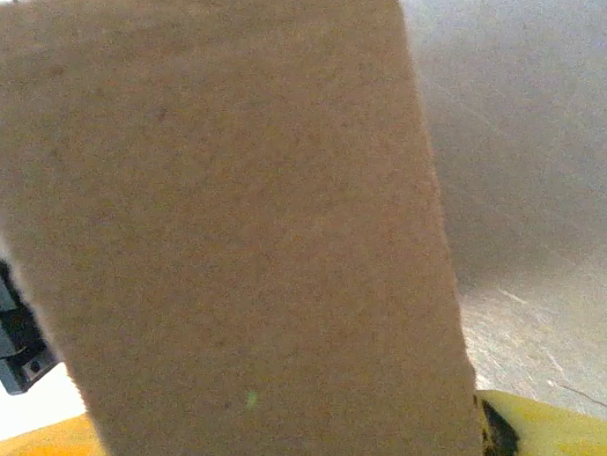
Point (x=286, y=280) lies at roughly 6 centimeters from the camera.
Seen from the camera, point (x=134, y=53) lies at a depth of 5 centimeters.
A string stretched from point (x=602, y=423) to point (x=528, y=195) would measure 5 centimeters.
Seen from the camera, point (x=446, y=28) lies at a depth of 10 centimeters.
